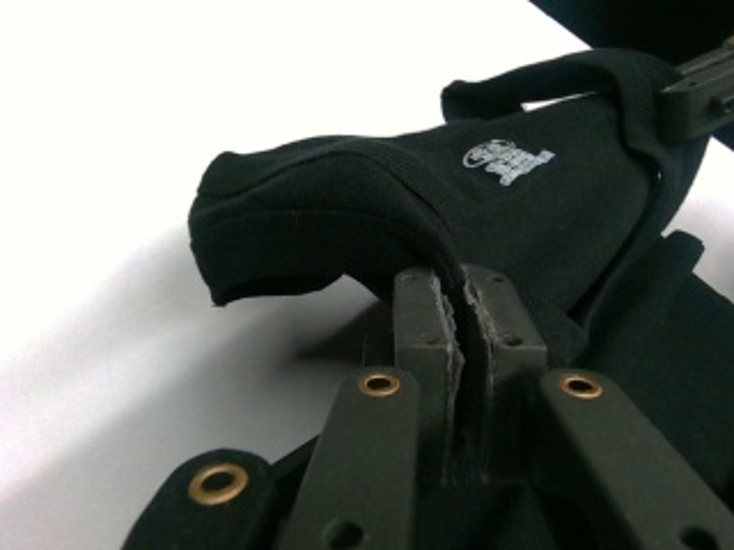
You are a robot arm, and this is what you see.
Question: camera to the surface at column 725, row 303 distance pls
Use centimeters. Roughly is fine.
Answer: 30

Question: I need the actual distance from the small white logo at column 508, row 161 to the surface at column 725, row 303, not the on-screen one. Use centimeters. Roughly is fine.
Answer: 23

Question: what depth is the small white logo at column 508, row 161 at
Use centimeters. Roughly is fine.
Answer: 17

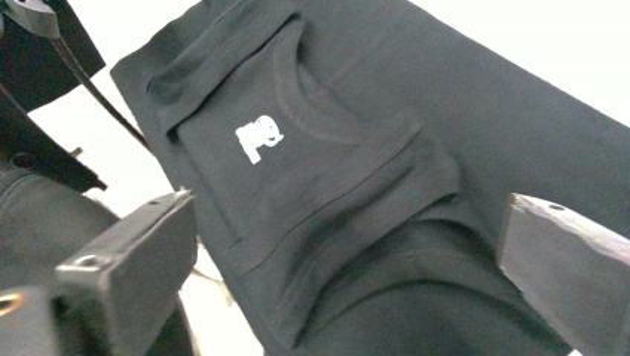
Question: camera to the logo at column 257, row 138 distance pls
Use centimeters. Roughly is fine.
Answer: 20

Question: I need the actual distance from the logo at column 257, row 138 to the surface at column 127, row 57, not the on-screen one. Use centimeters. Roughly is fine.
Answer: 18

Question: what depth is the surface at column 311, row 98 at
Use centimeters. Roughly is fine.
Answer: 20

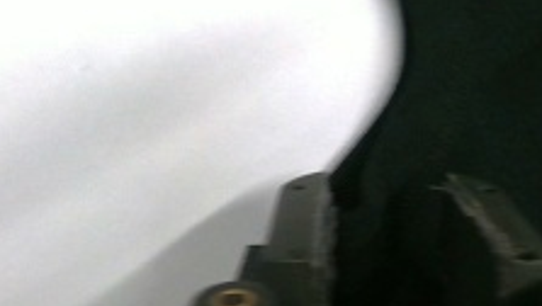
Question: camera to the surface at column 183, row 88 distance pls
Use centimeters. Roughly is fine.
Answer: 13

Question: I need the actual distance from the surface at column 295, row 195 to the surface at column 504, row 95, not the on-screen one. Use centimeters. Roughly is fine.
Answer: 7

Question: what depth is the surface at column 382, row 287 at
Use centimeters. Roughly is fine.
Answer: 9

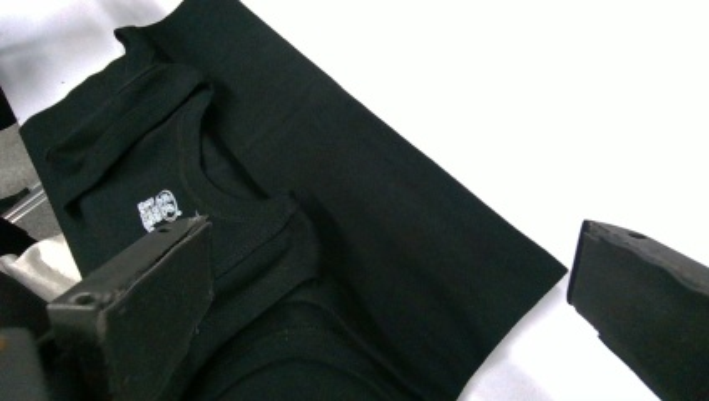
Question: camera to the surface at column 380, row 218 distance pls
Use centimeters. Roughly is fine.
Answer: 21

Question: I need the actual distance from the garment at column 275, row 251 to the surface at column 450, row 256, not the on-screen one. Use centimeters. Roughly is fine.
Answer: 9

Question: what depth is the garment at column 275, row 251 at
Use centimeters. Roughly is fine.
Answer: 19

